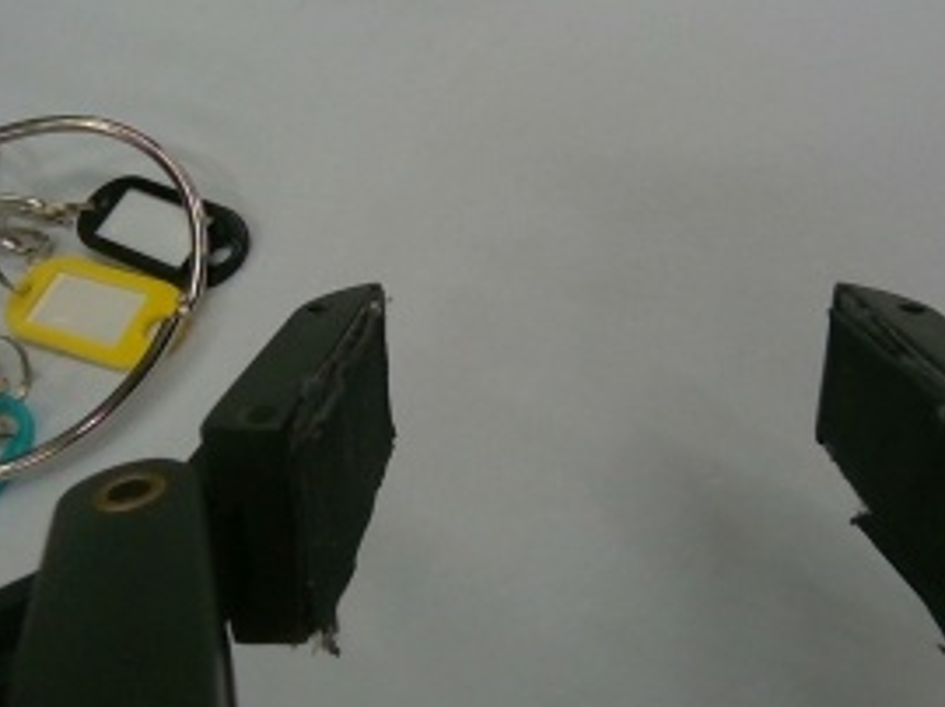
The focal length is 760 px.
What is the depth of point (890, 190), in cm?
16.2
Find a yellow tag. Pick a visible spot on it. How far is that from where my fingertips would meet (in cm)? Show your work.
Where the fingertips would meet: pixel (601, 337), depth ≈ 11.2 cm
Yellow tag: pixel (85, 309), depth ≈ 17.4 cm
Forward = object depth - fingertip depth = 17.4 - 11.2 = 6.2 cm
Right of the fingertips ≈ -11.3 cm
Down from the fingertips ≈ -0.3 cm
Straight-line distance = √(forward² + right² + down²) = √(6.2² + (-11.3)² + (-0.3)²) = 12.9 cm
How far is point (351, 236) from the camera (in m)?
0.178
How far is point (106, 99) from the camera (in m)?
0.219
